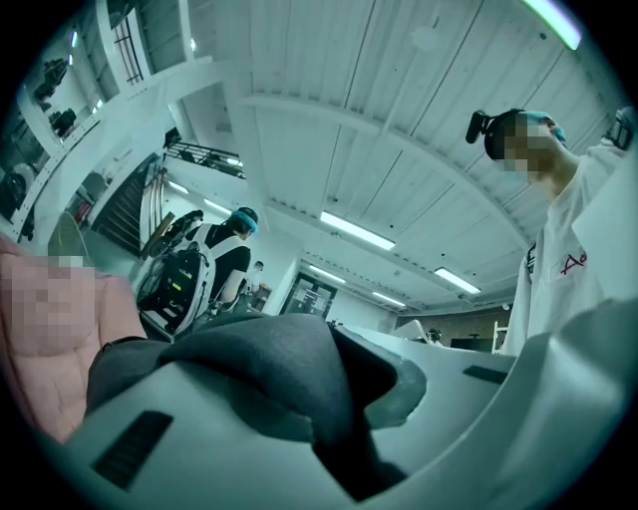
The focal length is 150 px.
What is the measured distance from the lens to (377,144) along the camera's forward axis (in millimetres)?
1330

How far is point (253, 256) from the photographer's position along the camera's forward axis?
3.724m

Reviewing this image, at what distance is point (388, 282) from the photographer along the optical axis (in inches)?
169.57

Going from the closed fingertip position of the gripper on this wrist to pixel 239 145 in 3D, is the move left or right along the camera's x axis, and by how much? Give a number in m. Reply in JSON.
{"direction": "left", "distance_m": 1.152}

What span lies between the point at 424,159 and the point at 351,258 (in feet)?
9.886

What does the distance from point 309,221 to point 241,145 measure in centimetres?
177.4

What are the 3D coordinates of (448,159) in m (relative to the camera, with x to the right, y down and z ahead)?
(1.291, -0.953, 1.115)

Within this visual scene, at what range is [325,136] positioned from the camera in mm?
1540

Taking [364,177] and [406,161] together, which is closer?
[406,161]

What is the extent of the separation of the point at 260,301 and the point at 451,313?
529.3 centimetres

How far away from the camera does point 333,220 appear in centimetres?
218.9

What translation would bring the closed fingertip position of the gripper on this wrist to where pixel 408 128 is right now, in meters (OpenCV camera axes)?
(0.845, -1.275, 0.995)

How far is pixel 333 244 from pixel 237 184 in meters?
2.776

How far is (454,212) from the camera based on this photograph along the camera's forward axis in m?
1.592

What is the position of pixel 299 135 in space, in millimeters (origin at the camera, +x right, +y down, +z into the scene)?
(-273, -1504, 1635)

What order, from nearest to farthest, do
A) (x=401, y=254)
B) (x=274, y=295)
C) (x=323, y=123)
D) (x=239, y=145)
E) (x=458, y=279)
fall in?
(x=323, y=123), (x=239, y=145), (x=458, y=279), (x=401, y=254), (x=274, y=295)

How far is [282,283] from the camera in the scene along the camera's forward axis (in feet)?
12.421

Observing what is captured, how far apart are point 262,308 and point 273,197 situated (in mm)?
2513

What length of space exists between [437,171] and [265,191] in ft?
9.417

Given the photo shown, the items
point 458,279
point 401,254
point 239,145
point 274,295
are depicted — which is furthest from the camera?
point 274,295

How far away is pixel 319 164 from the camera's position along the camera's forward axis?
193.1cm

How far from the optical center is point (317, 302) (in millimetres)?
5233

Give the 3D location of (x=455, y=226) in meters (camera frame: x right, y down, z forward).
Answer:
(1.940, -0.389, 1.748)

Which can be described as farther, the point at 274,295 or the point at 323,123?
the point at 274,295

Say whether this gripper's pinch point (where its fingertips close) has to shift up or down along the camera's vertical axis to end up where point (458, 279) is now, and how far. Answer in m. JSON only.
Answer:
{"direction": "down", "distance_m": 0.414}

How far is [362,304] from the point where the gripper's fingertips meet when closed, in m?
5.841

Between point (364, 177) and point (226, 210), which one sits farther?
point (226, 210)
